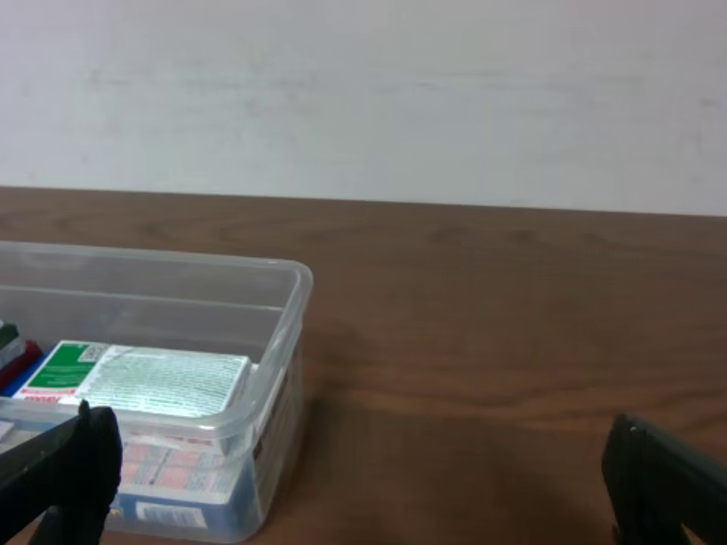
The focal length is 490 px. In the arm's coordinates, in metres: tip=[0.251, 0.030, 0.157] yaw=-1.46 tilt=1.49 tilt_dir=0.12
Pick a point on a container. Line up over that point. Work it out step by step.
Container: at (188, 302)
Where the gripper would land: below the image
Gap right in the image ≈ -0.120 m
Gap up in the image ≈ 0.203 m
Image right, in the arm's axes = (cos(yaw), sin(yaw)) = (cos(-1.46), sin(-1.46)) = (0.111, -0.994)
Image up, in the arm's axes = (-sin(yaw), cos(yaw)) = (0.994, 0.111)
Move = gap right × image right + gap up × image up = -0.120 × (0.111, -0.994) + 0.203 × (0.994, 0.111) = (0.188, 0.142) m
Goal = tip + move = (0.251, 0.030) + (0.188, 0.142) = (0.439, 0.172) m
Length of the move = √(0.188² + 0.142²) = 0.236 m
Lined up before moving (within 0.02 m)? 0.236 ≥ 0.02, so no
